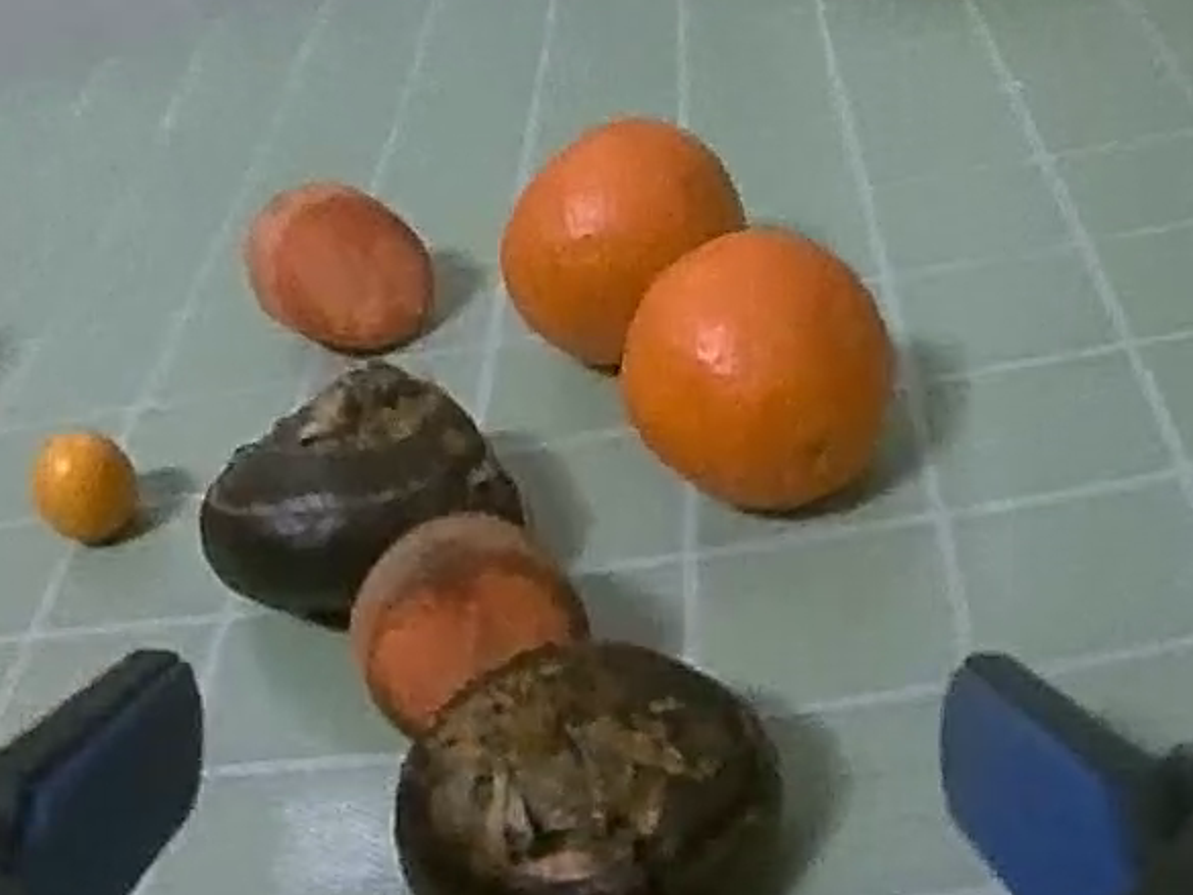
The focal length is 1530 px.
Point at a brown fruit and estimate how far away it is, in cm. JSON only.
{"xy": [459, 594], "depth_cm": 18.2}
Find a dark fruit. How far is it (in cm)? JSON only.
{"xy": [594, 798], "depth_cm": 15.4}
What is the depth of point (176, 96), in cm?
44.1
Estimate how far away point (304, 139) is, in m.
0.390
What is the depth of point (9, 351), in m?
0.328
